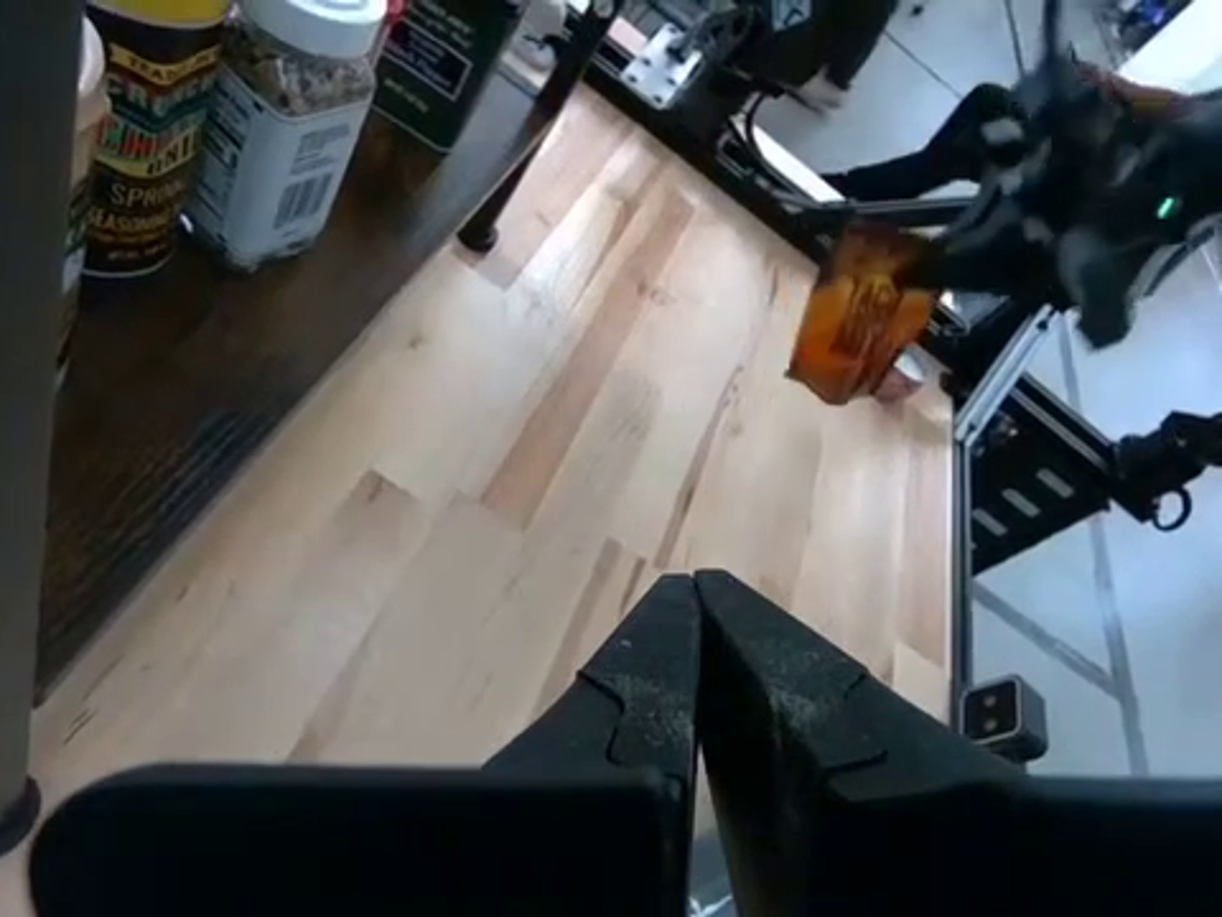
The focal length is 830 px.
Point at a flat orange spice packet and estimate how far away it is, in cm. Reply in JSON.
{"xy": [859, 306], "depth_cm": 47.5}
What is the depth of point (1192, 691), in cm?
238.6
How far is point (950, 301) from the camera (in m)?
0.89
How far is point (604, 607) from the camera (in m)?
0.46
